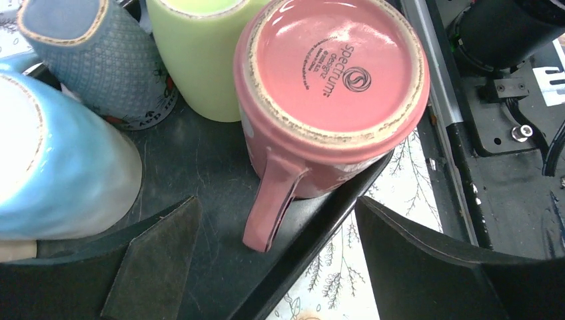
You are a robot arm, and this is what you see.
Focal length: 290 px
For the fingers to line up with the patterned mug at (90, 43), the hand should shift 3.9in to the left.
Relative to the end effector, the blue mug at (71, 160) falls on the left.
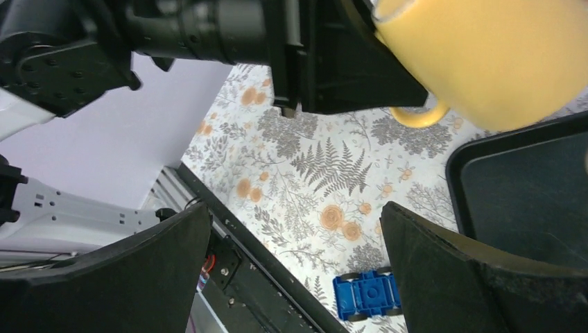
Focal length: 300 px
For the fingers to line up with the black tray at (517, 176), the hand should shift 10.3in to the right.
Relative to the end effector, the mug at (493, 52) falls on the right.
